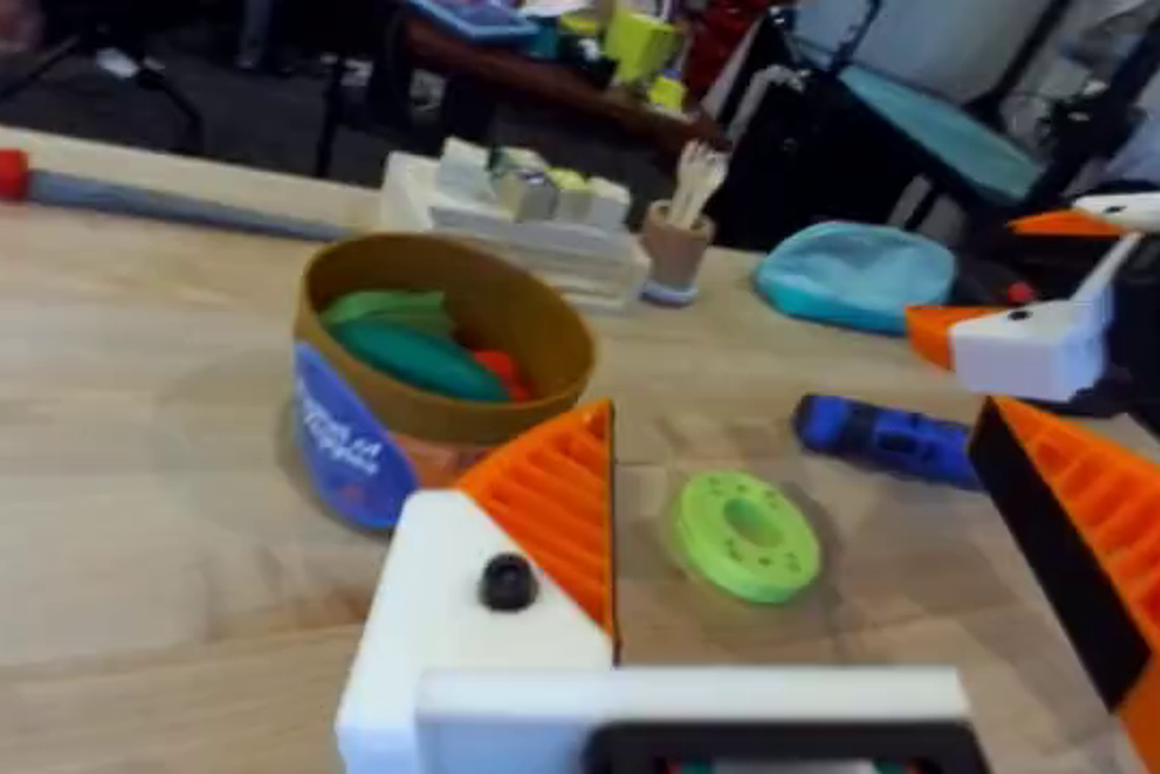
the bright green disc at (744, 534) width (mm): 86
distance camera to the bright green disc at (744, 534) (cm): 47.2
